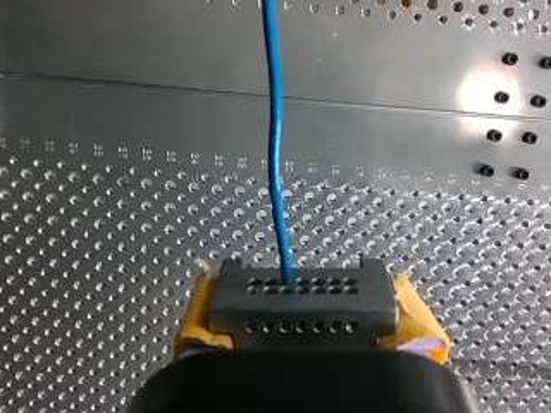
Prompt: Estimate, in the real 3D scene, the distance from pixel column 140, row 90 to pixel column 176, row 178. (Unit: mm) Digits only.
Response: 76

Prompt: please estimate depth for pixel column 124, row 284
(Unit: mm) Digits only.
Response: 476

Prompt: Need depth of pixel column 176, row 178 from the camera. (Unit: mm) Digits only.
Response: 447

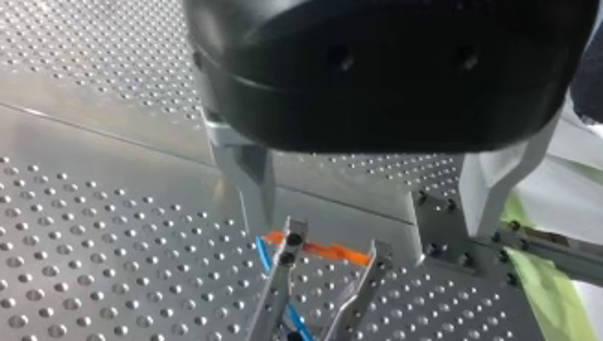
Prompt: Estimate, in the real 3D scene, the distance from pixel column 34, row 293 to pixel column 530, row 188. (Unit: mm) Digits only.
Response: 518

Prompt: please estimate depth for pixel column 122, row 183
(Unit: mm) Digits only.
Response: 419

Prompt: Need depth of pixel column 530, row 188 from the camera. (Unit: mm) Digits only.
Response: 630

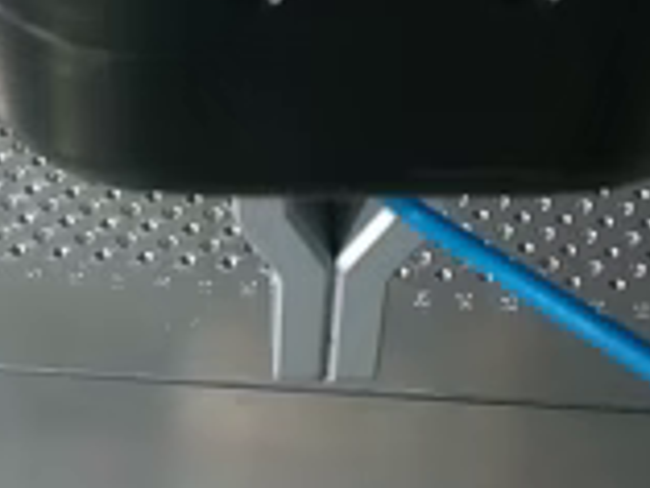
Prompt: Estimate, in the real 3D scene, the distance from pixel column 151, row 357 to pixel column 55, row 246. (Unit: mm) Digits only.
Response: 81

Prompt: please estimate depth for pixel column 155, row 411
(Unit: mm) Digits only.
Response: 526

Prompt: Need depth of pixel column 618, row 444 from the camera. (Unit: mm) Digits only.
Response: 534

